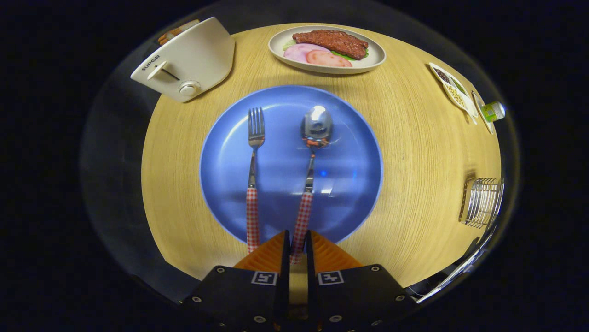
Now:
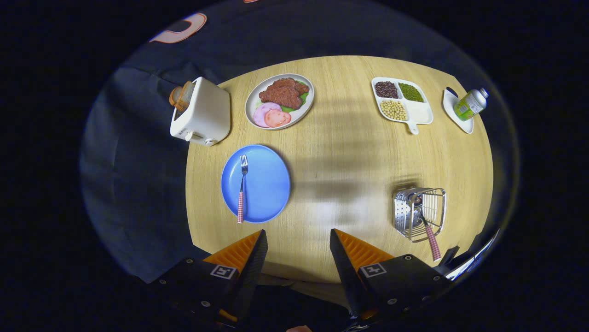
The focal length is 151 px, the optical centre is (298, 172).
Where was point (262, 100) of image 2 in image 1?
[298, 41]
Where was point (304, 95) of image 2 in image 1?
[363, 48]
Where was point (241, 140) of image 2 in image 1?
[250, 87]
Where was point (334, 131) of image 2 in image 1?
[414, 98]
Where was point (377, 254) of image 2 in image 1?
on the gripper
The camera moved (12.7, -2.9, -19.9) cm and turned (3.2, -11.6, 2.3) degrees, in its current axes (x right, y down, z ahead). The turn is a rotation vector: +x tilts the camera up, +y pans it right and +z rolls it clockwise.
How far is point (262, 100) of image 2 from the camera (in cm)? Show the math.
In image 1: (298, 41)
Lens distortion: too large to triangulate
Depth by eye ≈ 37.5 cm
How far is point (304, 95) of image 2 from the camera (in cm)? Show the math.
In image 1: (363, 48)
Lens distortion: too large to triangulate
Depth by eye ≈ 34.7 cm
